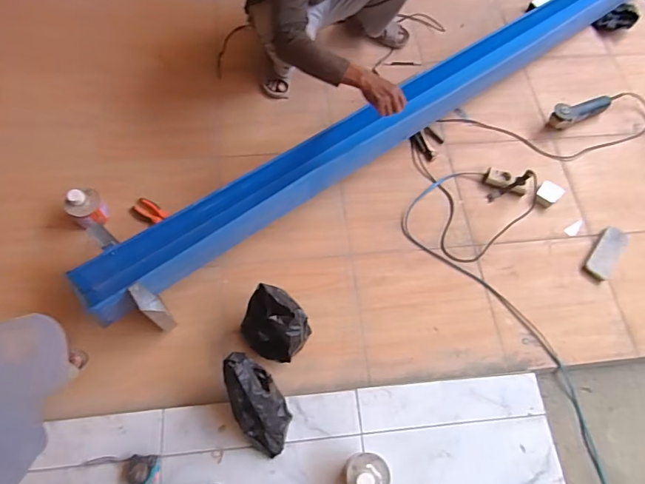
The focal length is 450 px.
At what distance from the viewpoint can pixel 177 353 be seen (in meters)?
1.23

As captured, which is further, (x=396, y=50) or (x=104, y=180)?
(x=396, y=50)

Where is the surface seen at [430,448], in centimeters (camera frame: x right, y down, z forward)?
(26.7, 51.4, 112.9)

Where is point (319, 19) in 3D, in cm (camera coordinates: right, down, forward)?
(-1.1, -73.2, 149.8)

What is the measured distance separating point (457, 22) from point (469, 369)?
1.31m

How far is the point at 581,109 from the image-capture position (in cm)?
153.8

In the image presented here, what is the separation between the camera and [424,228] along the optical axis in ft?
4.63

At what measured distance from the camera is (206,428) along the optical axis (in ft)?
3.69

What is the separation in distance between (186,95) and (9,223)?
2.237ft

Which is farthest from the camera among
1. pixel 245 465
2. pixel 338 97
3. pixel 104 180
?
pixel 338 97

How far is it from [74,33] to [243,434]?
1.68m

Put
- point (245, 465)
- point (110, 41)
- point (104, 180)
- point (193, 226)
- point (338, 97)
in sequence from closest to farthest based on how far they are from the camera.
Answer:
point (245, 465)
point (193, 226)
point (104, 180)
point (338, 97)
point (110, 41)

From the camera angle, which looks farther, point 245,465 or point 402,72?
point 402,72

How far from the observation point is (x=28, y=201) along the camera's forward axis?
1379 millimetres

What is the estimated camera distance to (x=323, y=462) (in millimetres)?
1104

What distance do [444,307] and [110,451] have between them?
3.098 ft

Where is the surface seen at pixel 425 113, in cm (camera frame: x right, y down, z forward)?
(32.6, -40.6, 143.8)

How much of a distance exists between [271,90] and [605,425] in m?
1.43

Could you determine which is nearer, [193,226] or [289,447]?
[289,447]

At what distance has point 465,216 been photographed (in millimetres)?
1439

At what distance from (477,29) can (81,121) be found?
1.50 metres

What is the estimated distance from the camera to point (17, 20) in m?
1.82

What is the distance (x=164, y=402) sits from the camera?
115.8 cm
